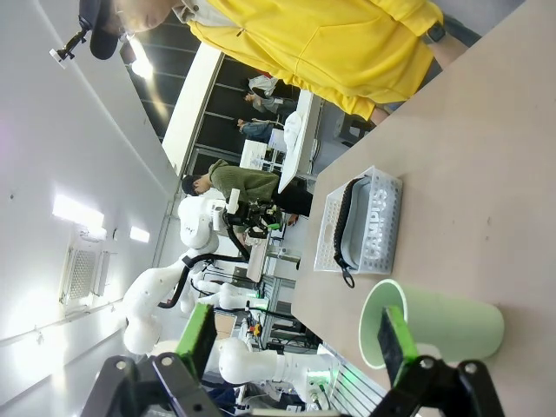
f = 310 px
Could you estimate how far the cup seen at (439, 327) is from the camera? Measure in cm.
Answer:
~25.2cm
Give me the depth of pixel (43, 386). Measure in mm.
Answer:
~1919mm
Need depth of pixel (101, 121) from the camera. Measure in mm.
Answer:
~2516mm
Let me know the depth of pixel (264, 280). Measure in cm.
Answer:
~257.5cm
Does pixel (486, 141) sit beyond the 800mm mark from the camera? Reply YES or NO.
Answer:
NO
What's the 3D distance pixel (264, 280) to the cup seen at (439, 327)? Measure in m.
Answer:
~2.378m
